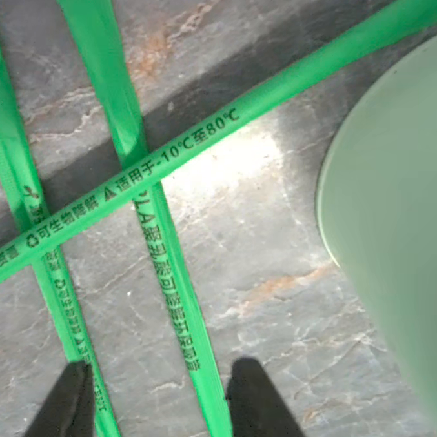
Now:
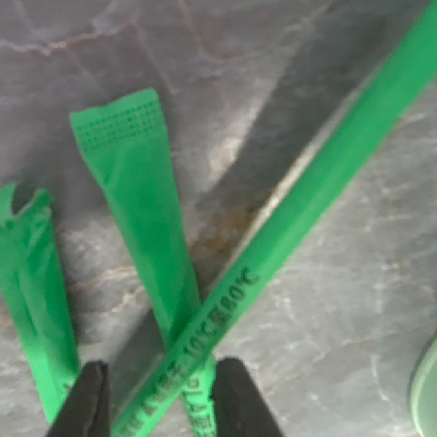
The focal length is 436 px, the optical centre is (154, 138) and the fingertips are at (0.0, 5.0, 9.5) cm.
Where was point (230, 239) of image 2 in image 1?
[155, 62]
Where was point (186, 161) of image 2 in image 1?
out of view
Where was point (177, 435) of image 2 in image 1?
[137, 264]
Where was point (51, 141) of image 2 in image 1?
out of view
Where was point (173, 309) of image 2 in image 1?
[123, 124]
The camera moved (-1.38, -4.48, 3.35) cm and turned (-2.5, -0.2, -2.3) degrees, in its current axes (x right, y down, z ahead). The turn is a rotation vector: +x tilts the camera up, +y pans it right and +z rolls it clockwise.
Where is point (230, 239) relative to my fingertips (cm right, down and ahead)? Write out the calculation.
Same point in image 1: (155, 62)
Lens distortion: small
With the camera's turn undone = (155, 62) rotated by (2.5, 0.2, 2.3) degrees = (160, 42)
Shift in y = 42 − 239 = -197 px
Pixels from centre = 42 − 138 = -96 px
Depth = (focal length × move down − pixels from centre × move ahead) / shift = (436 × (-4.48) − (-96) × 3.35) / (-197) = (-1953.28 − (-321.6)) / (-197) = -1631.68 / (-197) = 8.3 cm
Right of the camera = (x − centre x) × depth / focal length = (230 − 154) × 8.3 / 436 = 1.4 cm
Down from the camera = (y − centre y) × depth / focal length = (239 − 138) × 8.3 / 436 = 1.9 cm
Offset = (right, down, depth) − fingertips = (1.4, 1.9, 8.3) − (0.0, 5.0, 9.5) = (1.4, -3.1, -1.2) cm
Between the fingers? no
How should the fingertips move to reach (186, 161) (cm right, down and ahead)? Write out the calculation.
Same point in image 1: out of view, so can't triangulate
Depth ≈ 7.9 cm
Right of the camera = (x − centre x) × depth / focal length = (186 − 154) × 7.9 / 436 = 0.6 cm
Down from the camera = (y − centre y) × depth / focal length = (161 − 138) × 7.9 / 436 = 0.4 cm
Offset = (right, down, depth) − fingertips = (0.6, 0.4, 7.9) − (0.0, 5.0, 9.5) = (0.6, -4.6, -1.6) cm
Between the fingers? no
